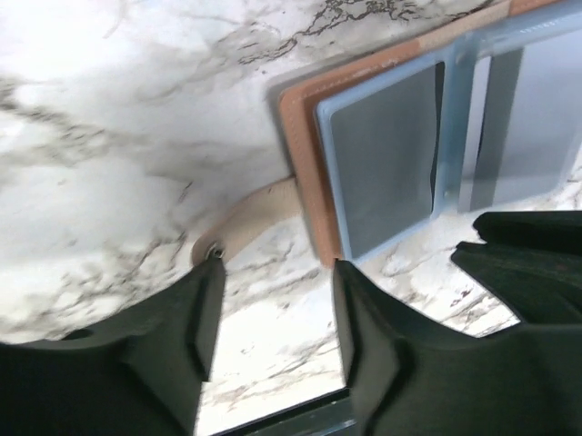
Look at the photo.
How far is pixel (349, 219) from me, looking through this camera (millimeters)? around 165 mm
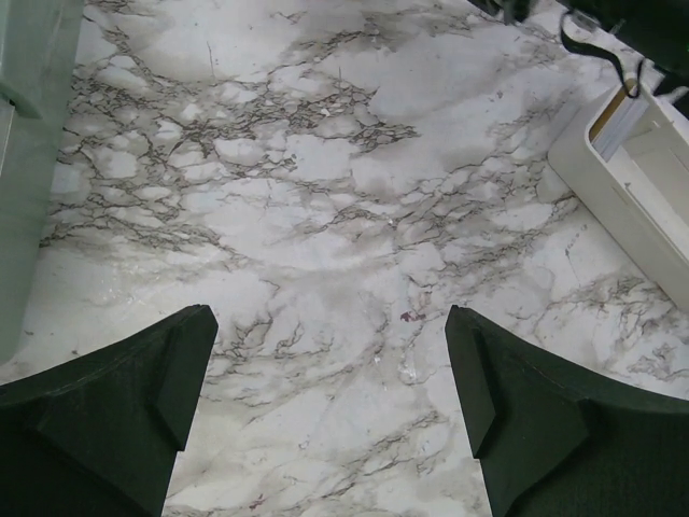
How far is pixel (501, 490) from me, looking through this camera (millimeters)? around 103 mm
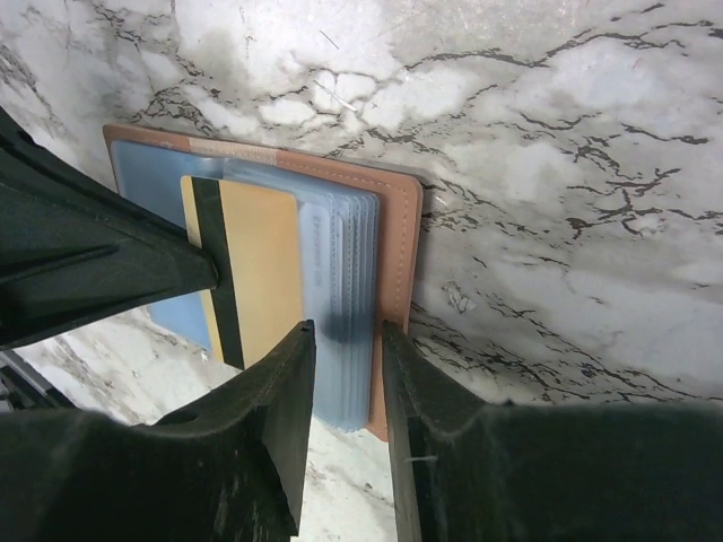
How far is pixel (530, 212) from me, looking through this camera (millimeters)? around 119 mm
